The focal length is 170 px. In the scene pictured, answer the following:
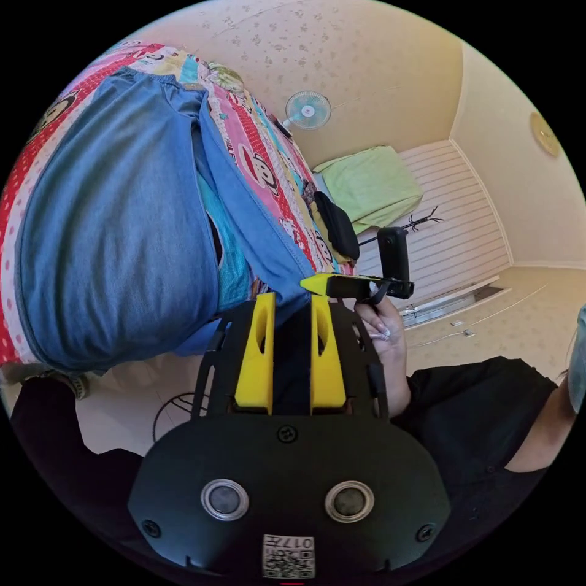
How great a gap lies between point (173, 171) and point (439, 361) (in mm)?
1258

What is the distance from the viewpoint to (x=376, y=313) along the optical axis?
21.6 centimetres

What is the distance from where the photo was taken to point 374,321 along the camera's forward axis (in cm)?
21.3

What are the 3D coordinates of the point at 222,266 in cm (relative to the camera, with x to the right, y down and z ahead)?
(-9.1, -3.5, 21.3)

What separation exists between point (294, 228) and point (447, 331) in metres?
1.368

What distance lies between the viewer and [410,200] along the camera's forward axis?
62.72 inches

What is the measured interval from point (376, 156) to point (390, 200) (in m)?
0.637

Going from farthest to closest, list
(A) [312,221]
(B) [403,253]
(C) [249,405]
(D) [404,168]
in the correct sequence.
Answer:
(D) [404,168], (A) [312,221], (B) [403,253], (C) [249,405]

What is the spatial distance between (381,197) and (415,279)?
108.6 centimetres

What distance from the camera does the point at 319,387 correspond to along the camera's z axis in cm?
6.5

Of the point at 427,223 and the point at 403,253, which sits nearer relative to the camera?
the point at 403,253

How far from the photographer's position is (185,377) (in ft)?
1.820

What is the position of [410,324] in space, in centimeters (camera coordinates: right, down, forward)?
(112.9, 29.9, 142.9)

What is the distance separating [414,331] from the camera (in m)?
1.270

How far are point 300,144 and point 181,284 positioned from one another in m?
2.010

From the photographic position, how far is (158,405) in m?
0.420

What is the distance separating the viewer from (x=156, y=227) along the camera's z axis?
0.133 metres

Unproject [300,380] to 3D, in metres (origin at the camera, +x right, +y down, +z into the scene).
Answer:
(0.014, 0.173, 0.318)

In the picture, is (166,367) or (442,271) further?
(442,271)

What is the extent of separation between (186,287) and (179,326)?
5.0cm

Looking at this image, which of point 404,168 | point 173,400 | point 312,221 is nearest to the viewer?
point 173,400

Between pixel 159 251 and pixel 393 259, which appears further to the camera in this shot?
pixel 393 259

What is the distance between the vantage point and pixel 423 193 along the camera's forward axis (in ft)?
5.075
